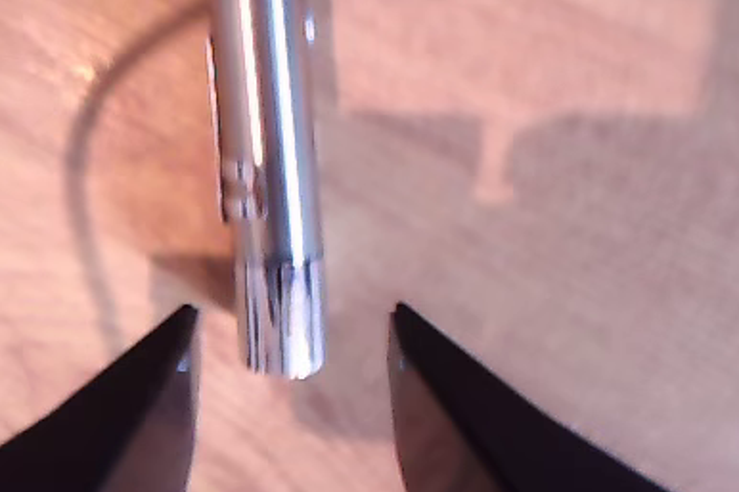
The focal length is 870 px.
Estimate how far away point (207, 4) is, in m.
0.163
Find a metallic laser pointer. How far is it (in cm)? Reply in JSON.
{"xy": [261, 35], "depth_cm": 15.1}
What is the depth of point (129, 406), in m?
0.097
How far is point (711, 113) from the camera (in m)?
0.157
